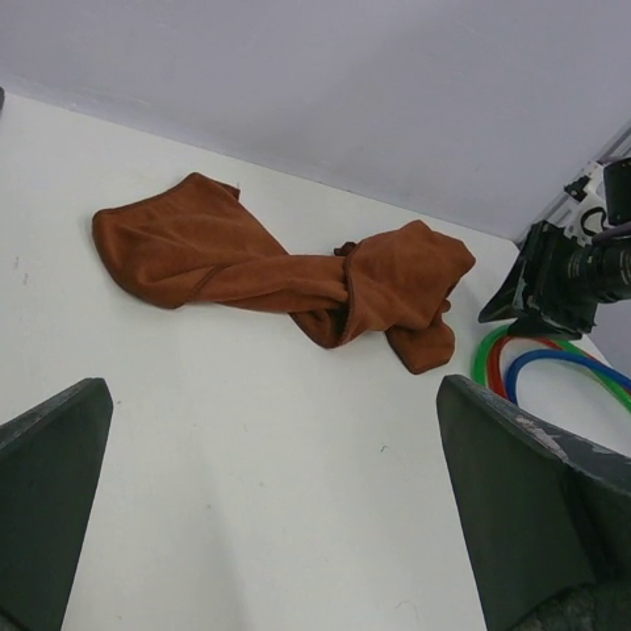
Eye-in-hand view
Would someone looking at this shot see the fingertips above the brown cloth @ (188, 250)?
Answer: No.
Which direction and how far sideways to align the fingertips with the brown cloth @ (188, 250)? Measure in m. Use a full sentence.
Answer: Taken left-right from the claw, the brown cloth @ (188, 250) is located 0.073 m to the left.
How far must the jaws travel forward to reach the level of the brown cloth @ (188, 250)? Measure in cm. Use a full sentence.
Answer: For the fingertips to be even with the brown cloth @ (188, 250), the arm must advance 26.3 cm.
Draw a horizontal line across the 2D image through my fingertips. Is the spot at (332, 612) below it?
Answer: Yes.
